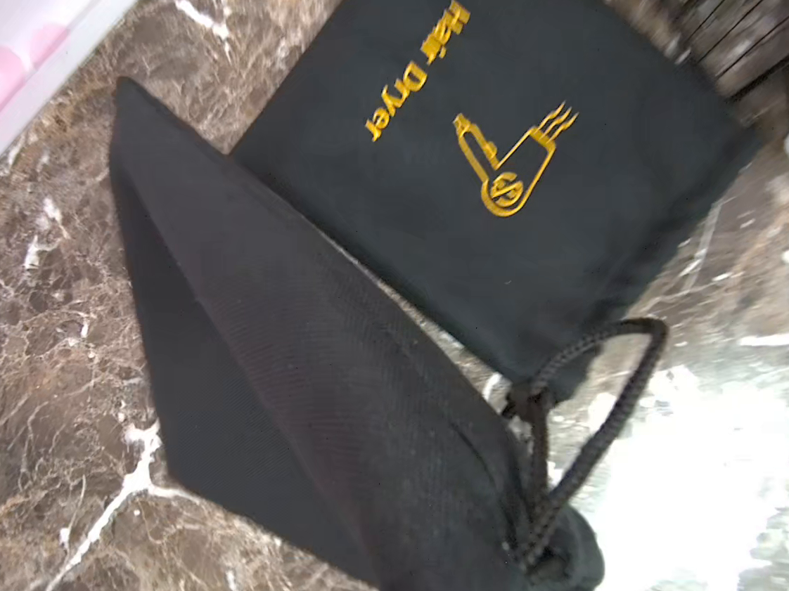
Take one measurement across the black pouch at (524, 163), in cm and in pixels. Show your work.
Physical size ≈ 24.1 cm
Edges: (334, 12), (658, 269)
Size in the image = √((658 - 334)² + (269 - 12)²) = 414 px
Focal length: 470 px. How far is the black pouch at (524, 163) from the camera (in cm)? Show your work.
Depth = focal length · physical size / size in the image = 470 · 24.1 / 414 = 27.4 cm
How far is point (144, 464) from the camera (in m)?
0.293
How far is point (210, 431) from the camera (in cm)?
27.9
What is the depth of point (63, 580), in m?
0.295
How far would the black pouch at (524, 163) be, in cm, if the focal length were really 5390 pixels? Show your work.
Depth = focal length · physical size / size in the image = 5390 · 24.1 / 414 = 313.8 cm
